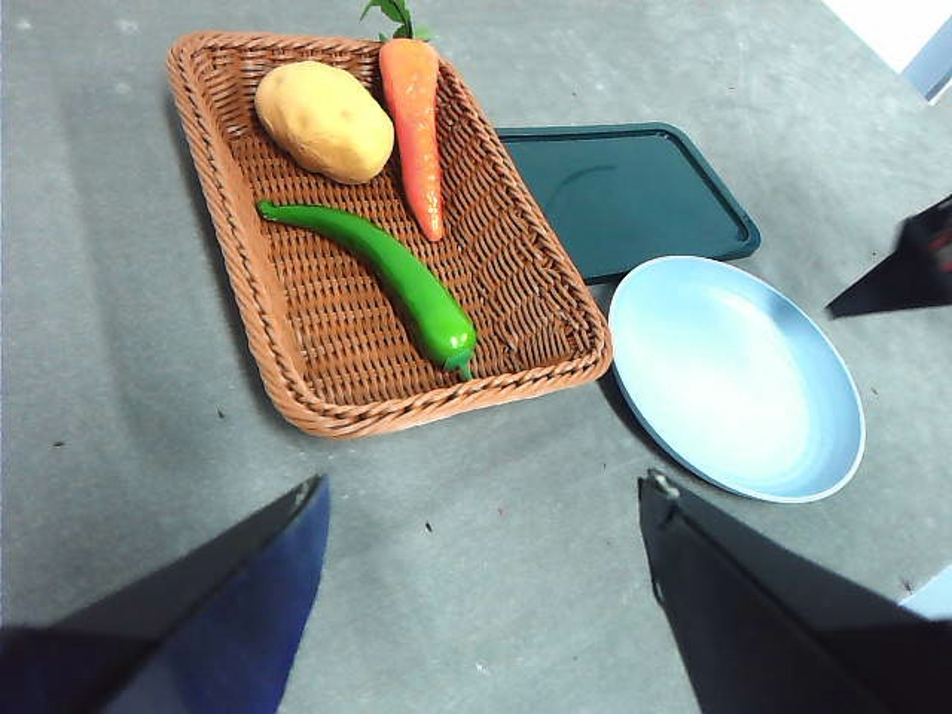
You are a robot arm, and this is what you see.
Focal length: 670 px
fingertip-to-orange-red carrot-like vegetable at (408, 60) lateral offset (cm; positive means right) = -5.3
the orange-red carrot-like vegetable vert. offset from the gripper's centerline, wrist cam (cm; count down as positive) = -10.0
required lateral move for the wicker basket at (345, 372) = left
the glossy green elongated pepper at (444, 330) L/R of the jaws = left
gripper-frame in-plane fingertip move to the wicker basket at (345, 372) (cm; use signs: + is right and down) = [-7.9, 6.8]
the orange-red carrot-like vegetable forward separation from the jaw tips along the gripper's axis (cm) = 38.3
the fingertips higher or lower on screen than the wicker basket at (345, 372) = lower
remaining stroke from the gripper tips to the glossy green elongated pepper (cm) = 24.3
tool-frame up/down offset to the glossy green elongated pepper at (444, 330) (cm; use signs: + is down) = 4.6
